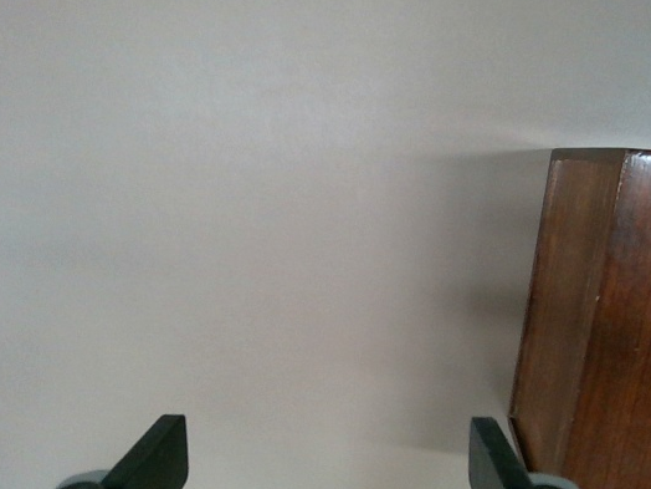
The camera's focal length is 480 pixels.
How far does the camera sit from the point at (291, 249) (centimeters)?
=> Approximately 61.8 centimeters
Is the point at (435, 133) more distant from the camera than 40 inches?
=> No
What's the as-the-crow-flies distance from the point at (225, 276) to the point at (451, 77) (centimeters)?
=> Approximately 37.2 centimeters
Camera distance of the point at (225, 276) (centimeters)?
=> Approximately 64.3 centimeters
